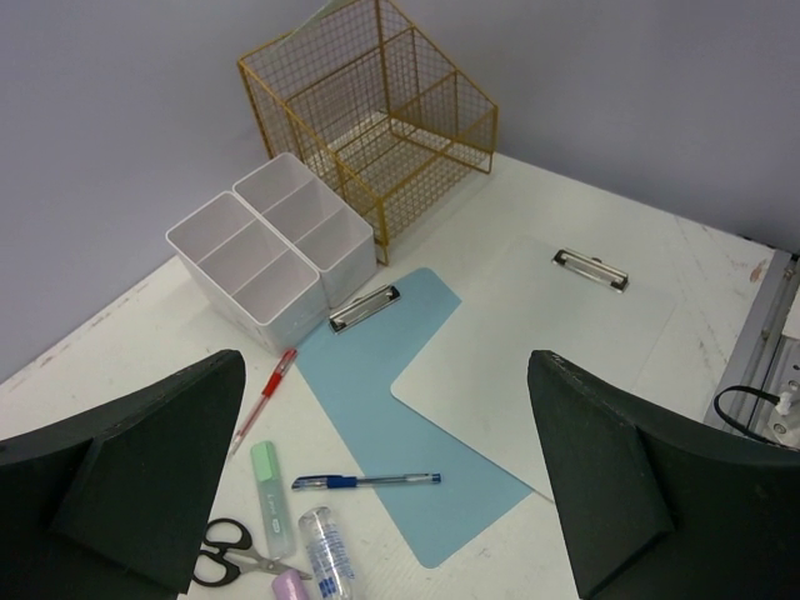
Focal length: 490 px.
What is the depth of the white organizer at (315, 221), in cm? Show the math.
Physical span ≈ 19.4 cm
Edges: (265, 165), (363, 282)
Span in the image = √((363 - 265)² + (282 - 165)²) = 153 px
Distance from the camera = focal length · physical span / span in the image = 490 · 19.4 / 153 = 62.1 cm
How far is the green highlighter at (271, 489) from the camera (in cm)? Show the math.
Physical span ≈ 11.1 cm
Edges: (263, 443), (283, 556)
Span in the image = √((283 - 263)² + (556 - 443)²) = 115 px
Distance from the camera = focal length · physical span / span in the image = 490 · 11.1 / 115 = 47.3 cm
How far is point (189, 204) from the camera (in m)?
0.704
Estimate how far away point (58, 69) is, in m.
0.511
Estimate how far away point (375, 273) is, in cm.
66.7
